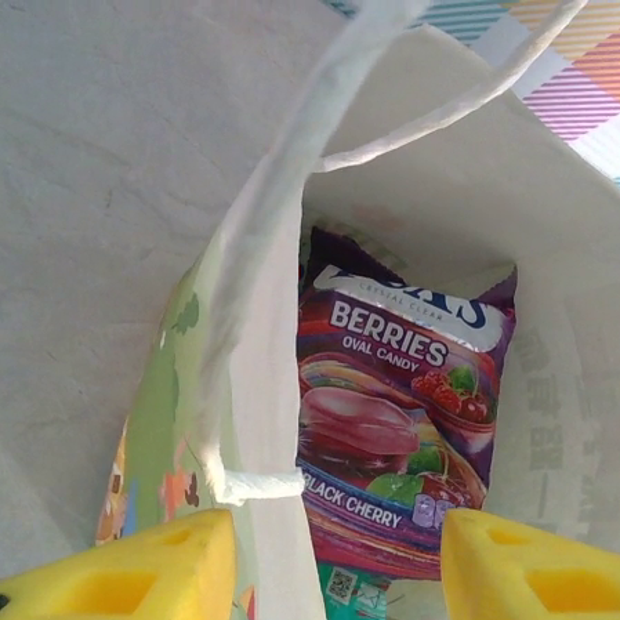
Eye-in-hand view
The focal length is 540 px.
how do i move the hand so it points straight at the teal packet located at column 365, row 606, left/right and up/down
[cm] right: 1.2 cm, down: 12.3 cm
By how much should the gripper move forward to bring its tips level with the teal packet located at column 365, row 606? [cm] 8.0 cm
